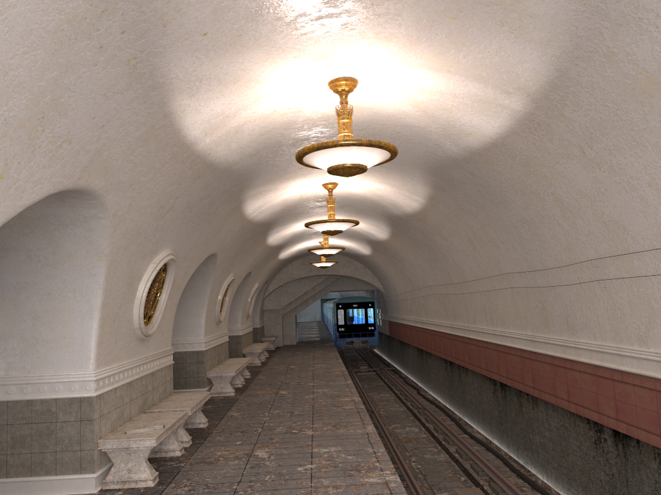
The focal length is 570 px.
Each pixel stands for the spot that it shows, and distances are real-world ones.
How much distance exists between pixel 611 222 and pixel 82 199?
16.2ft

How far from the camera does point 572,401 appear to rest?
7.33 meters

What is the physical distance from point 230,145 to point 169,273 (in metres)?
2.48

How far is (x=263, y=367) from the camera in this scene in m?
17.4

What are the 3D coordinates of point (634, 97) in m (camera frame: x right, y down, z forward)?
(2.22, -1.10, 4.18)

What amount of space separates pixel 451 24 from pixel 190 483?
5133mm

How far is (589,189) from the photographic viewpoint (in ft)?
18.3

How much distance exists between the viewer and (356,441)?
7.52m

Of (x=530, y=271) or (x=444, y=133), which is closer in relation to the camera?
(x=444, y=133)

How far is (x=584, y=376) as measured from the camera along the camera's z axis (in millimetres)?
6981

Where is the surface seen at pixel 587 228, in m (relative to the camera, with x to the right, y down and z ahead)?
(2.73, -0.20, 6.08)

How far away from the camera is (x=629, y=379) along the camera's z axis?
5.99 m

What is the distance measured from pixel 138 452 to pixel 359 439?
2924 millimetres

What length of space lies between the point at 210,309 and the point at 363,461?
6733 millimetres

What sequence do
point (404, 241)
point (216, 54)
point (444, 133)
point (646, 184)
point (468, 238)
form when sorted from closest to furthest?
point (216, 54)
point (646, 184)
point (444, 133)
point (468, 238)
point (404, 241)

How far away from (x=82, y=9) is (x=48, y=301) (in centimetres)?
376

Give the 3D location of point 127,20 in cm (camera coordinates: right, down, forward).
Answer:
(-122, -137, 344)

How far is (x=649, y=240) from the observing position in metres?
5.15

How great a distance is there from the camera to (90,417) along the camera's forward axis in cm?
595

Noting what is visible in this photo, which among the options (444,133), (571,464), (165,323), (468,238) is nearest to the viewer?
(444,133)

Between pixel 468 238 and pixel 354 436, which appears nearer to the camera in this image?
pixel 354 436

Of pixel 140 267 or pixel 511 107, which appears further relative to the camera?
pixel 140 267

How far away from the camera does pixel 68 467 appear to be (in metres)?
5.89
